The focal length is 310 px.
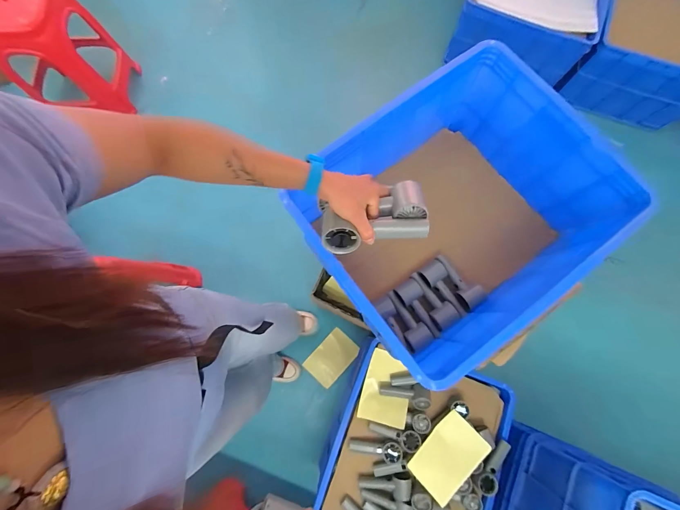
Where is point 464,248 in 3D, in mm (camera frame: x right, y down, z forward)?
(322, -17, 789)

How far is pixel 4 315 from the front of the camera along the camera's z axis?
15.0 centimetres

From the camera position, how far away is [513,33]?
1427 mm

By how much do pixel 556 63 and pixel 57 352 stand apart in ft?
6.53

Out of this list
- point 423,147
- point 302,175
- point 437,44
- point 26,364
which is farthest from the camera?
point 437,44

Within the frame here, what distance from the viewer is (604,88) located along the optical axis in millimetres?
1461

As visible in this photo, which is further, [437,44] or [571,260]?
[437,44]

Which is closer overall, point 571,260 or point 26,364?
point 26,364

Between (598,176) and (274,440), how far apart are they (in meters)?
1.35

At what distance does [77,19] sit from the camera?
53.07 inches

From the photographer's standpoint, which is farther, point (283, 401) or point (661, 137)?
point (661, 137)

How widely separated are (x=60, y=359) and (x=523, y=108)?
901 mm

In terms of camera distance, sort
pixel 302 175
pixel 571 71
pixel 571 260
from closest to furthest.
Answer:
pixel 302 175, pixel 571 260, pixel 571 71

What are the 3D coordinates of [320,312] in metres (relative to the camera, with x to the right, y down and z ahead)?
(-0.085, 0.249, 1.316)

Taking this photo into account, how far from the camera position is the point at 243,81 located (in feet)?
6.99

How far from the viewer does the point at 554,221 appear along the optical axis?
83.3cm

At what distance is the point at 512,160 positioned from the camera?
33.87 inches

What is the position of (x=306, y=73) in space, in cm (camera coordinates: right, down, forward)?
(-23.1, -124.4, 209.0)

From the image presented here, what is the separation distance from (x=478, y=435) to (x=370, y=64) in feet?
6.96

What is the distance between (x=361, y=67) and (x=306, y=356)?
73.19 inches

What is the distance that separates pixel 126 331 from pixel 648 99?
2.15m

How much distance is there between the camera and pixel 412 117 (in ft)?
2.34

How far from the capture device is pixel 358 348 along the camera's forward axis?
1286mm
